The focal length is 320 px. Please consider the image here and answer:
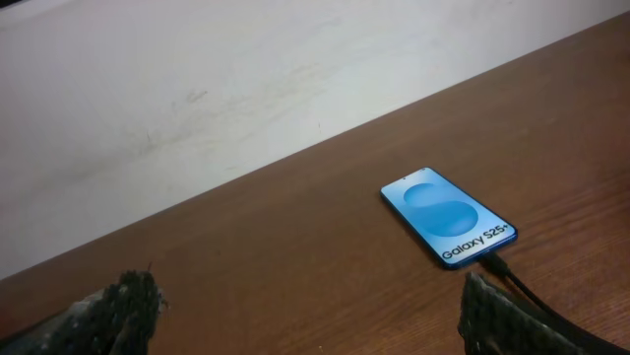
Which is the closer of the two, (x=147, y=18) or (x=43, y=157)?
(x=147, y=18)

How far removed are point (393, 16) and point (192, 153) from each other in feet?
1.46

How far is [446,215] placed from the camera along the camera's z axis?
0.34 meters

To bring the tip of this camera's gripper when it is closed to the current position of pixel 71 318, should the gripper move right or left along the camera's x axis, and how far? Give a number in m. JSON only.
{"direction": "left", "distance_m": 0.050}

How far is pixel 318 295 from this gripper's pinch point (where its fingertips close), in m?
0.24

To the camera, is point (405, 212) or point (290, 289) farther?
point (405, 212)

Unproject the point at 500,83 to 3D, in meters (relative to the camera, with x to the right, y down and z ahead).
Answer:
(0.344, -0.177, 0.590)

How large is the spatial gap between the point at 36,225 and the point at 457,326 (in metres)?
0.71

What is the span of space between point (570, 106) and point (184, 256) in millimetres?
592

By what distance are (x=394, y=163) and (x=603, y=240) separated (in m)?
0.26

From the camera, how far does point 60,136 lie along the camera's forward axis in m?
0.53

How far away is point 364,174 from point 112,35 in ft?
1.46

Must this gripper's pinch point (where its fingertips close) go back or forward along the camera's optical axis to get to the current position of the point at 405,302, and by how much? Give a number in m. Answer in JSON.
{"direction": "forward", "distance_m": 0.185}

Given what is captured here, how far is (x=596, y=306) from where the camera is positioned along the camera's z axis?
0.23 metres

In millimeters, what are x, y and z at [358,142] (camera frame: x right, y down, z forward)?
(79, -65, 585)

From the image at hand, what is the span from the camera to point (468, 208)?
33.6 centimetres

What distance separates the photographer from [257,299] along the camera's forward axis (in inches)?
13.48

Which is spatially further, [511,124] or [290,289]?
[511,124]

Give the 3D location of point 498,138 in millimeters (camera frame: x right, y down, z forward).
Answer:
(256, -56, 444)

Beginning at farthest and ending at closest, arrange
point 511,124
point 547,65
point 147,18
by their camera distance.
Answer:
point 547,65, point 147,18, point 511,124

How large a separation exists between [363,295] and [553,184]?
0.23 meters

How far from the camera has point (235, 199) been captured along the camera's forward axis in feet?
1.83

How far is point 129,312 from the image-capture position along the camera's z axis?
0.08 metres

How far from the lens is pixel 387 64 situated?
0.61 m

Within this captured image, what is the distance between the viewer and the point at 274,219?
466 mm

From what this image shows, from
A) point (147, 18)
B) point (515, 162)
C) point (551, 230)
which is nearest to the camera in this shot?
point (551, 230)

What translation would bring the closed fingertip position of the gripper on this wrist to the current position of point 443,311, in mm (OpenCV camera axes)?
(106, 75, 166)
